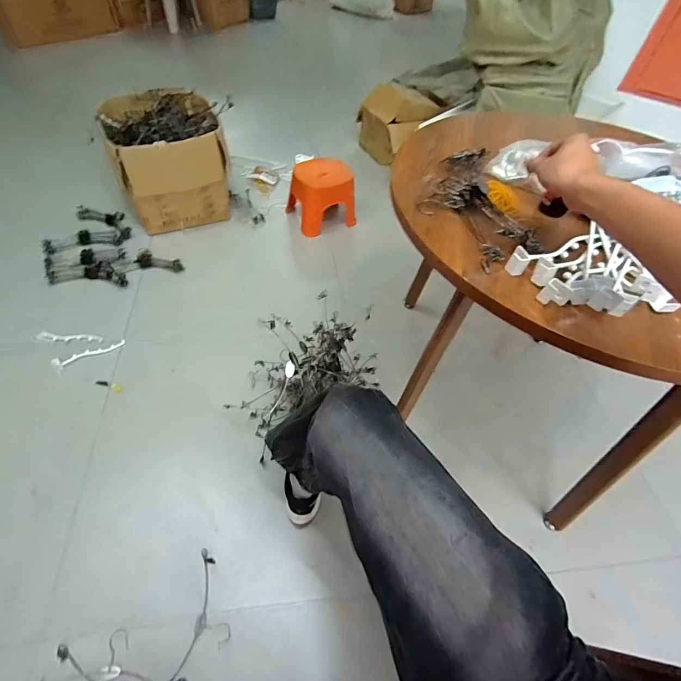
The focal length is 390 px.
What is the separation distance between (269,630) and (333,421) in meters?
0.593

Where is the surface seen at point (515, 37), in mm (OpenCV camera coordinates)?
(658, -1141, 1454)

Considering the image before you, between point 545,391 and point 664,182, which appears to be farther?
point 545,391

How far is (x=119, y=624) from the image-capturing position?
0.823 m

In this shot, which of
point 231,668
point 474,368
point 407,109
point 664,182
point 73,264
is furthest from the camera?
point 407,109

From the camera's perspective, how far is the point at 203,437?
1095 millimetres

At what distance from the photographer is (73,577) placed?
0.847 m

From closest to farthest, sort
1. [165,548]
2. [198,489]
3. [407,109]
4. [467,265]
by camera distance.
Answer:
1. [467,265]
2. [165,548]
3. [198,489]
4. [407,109]

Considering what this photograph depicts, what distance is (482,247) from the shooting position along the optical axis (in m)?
0.601

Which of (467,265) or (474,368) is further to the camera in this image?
(474,368)

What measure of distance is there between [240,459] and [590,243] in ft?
3.018

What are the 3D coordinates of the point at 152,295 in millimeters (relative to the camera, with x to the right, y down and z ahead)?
(-676, -163, 1365)

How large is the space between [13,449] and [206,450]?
491mm

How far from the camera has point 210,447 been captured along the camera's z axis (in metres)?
1.075

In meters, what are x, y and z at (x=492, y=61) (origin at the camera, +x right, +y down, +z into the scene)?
(0.601, -1.107, 1.531)

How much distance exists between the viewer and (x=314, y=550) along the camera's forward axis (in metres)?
0.931

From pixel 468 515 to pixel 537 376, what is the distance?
0.912m

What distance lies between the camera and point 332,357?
106.9 cm

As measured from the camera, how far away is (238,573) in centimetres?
89.7

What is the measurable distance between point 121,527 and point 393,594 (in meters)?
0.752

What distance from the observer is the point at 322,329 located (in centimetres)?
104.3

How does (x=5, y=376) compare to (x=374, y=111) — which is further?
(x=374, y=111)

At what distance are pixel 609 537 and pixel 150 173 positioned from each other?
1.795m
